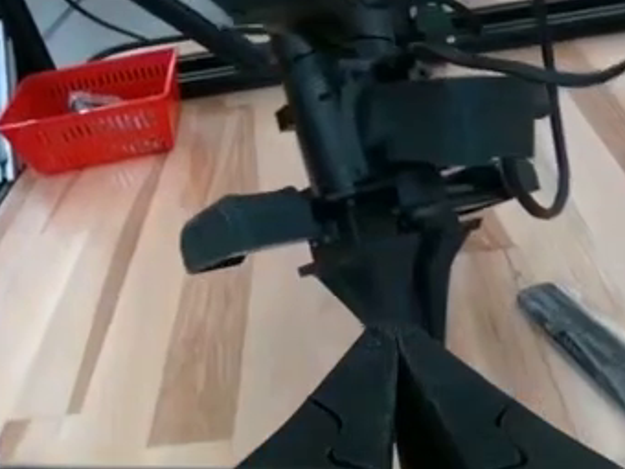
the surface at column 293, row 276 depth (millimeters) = 388
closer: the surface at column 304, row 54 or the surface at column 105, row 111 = surface at column 304, row 54
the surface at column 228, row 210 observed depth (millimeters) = 214
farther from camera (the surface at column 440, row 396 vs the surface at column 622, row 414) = surface at column 622, row 414
